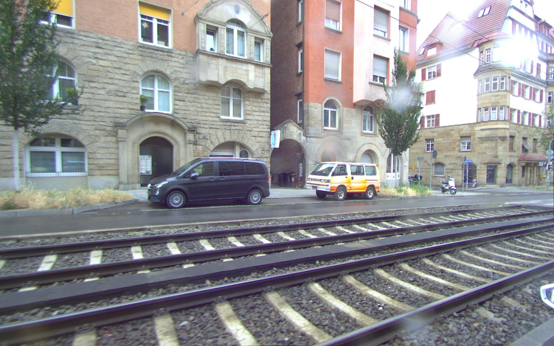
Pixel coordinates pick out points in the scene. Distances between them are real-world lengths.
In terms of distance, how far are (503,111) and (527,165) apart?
10687mm

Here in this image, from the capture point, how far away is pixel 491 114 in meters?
33.2

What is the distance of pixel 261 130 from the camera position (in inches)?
685

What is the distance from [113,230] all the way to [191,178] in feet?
19.2

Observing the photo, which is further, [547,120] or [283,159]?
[547,120]

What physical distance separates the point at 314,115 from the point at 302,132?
5.33ft

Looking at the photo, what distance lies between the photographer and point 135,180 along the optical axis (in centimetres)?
1405

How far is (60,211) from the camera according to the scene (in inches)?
339

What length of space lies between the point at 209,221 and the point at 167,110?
9.87 m

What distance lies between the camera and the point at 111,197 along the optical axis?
10597 millimetres

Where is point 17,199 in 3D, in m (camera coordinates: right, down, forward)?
(-7.67, 0.68, 8.33)

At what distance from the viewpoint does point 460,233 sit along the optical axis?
7.36m

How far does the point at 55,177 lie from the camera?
1254cm

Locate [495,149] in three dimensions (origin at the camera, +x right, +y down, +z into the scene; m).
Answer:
(25.33, -2.87, 33.22)

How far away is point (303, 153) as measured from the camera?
19.5m

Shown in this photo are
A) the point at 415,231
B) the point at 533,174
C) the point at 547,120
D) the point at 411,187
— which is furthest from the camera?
the point at 533,174

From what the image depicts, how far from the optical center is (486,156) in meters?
33.8

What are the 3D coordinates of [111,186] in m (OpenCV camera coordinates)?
(-6.78, 0.46, 11.46)

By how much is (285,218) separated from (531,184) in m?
37.8

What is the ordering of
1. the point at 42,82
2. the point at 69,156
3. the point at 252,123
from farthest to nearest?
the point at 252,123, the point at 69,156, the point at 42,82

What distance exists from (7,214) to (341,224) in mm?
9512

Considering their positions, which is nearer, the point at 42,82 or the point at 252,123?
the point at 42,82

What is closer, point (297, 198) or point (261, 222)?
point (261, 222)
